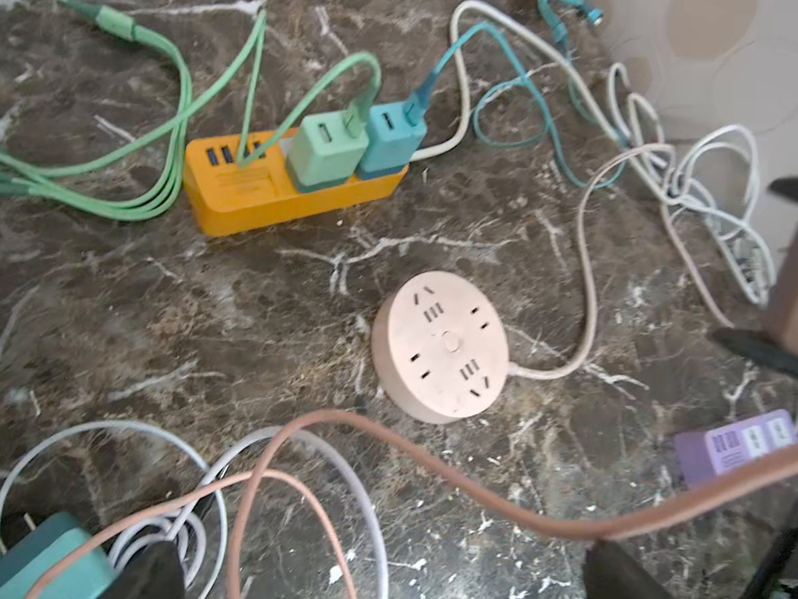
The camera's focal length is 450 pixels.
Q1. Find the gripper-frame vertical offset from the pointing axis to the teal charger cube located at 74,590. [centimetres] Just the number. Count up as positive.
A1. -9.3

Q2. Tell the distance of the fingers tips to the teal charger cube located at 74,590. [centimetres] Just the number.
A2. 16.8

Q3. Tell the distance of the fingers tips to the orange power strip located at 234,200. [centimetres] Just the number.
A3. 23.9

